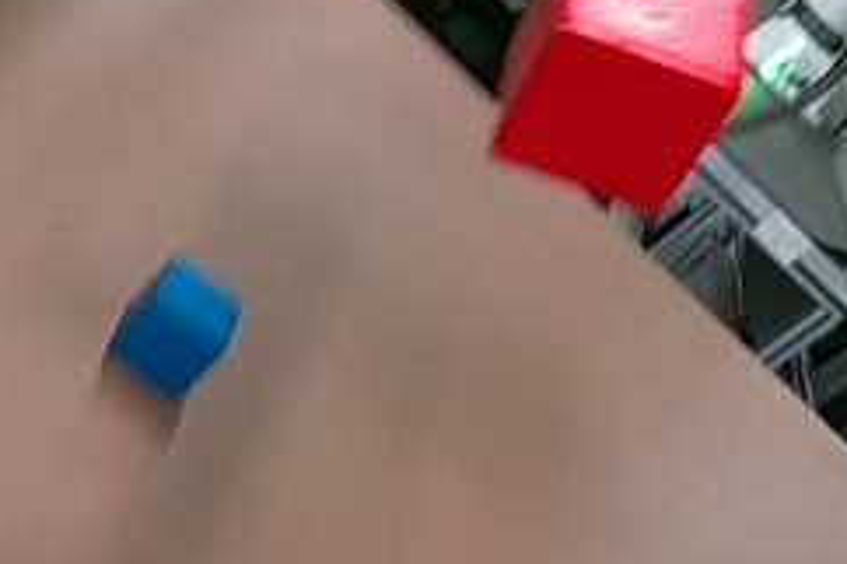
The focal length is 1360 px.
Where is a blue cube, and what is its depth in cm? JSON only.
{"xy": [180, 324], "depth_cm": 73.8}
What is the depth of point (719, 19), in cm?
33.0
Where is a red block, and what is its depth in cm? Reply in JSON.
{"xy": [624, 64], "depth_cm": 32.2}
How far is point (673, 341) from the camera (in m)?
1.391
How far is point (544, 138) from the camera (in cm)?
34.9
